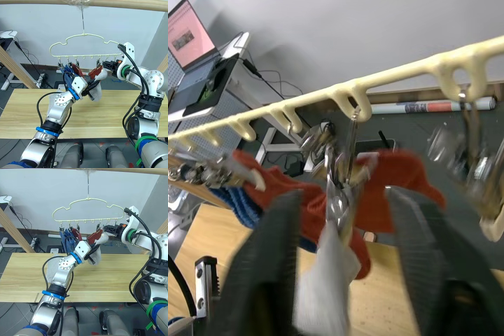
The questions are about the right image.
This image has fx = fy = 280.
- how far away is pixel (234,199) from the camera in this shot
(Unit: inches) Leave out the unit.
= 8.7
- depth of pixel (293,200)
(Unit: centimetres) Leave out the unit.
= 9.2
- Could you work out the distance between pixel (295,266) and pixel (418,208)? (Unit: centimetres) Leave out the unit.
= 3.9
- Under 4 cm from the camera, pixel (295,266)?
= no
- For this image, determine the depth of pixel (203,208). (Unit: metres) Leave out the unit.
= 0.626
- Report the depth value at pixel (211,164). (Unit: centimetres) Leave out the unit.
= 19.2
